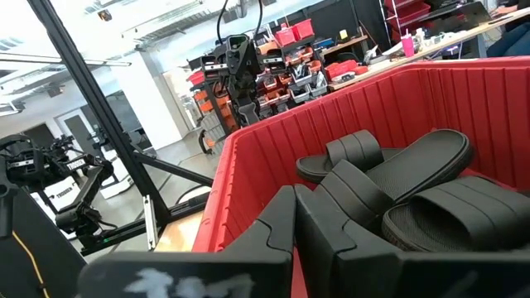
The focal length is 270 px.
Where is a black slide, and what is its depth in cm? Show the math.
Pixel: (356, 148)
Opposite edges: (298, 173), (379, 145)
Span in the image = √((379 − 298)² + (173 − 145)²) = 86 px
Real span ≈ 13.6 cm
Depth = focal length × real span / span in the image = 270 × 13.6 / 86 = 42.7 cm
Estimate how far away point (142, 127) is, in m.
5.730
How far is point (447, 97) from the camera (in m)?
0.482
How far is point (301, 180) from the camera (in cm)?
62.7
